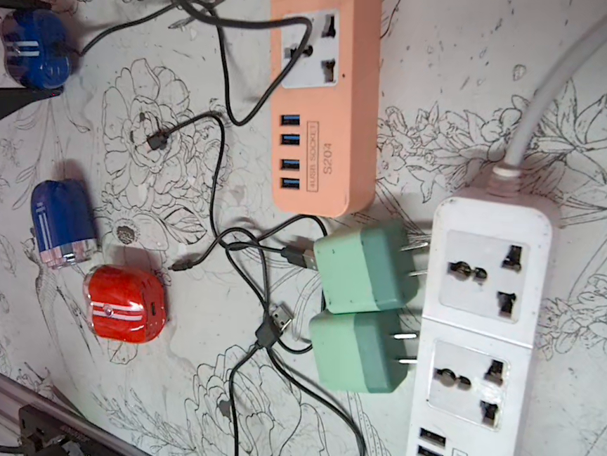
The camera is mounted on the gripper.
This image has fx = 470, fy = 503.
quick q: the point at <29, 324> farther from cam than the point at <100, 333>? yes
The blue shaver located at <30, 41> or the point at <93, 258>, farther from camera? the point at <93, 258>
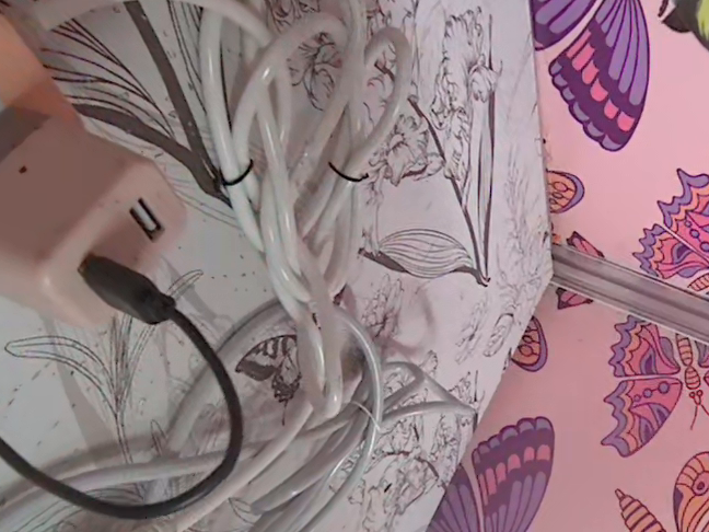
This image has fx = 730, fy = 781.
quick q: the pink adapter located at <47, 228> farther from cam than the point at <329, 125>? no
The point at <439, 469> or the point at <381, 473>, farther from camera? the point at <439, 469>
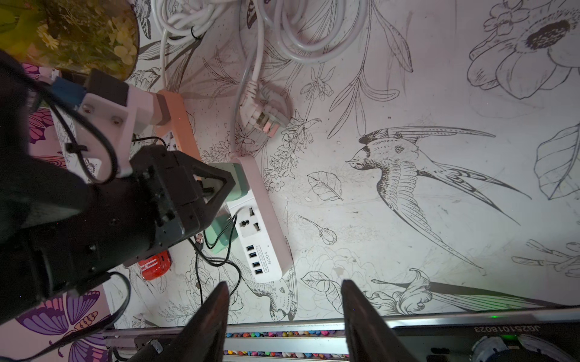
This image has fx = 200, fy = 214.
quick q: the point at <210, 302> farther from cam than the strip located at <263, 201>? no
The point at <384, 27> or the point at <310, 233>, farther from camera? the point at <310, 233>
